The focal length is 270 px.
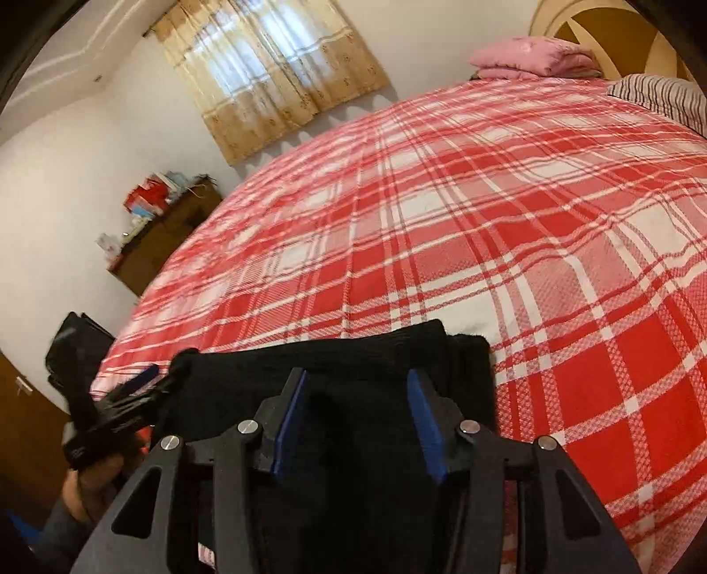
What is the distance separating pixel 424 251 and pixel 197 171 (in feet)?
9.295

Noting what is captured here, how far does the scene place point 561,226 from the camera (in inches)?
5.88

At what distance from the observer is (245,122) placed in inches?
70.38

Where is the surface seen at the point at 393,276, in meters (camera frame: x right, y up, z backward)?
(0.029, 0.021, -0.207)

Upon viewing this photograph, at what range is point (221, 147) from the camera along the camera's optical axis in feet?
6.355

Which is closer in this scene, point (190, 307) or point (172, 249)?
point (190, 307)

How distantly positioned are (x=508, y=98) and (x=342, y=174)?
0.506 meters

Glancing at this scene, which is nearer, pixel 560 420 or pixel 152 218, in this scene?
pixel 560 420

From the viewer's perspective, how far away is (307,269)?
0.936 ft

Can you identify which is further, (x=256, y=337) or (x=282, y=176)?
(x=282, y=176)

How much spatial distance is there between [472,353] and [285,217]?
40.4cm

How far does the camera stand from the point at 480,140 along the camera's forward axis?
0.326 meters

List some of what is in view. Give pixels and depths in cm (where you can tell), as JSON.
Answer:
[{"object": "black pants", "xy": [464, 375], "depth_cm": 11.8}, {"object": "black bag", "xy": [75, 349]}, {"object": "brown door", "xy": [27, 419]}, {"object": "red plaid bed", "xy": [486, 220], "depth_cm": 19.7}]

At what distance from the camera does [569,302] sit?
0.368 ft

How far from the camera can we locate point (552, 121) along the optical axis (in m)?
0.289

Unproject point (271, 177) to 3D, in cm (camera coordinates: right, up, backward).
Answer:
(-29.1, 43.9, -84.0)

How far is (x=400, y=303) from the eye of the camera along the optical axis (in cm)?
18.4

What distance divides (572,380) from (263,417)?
12.9cm
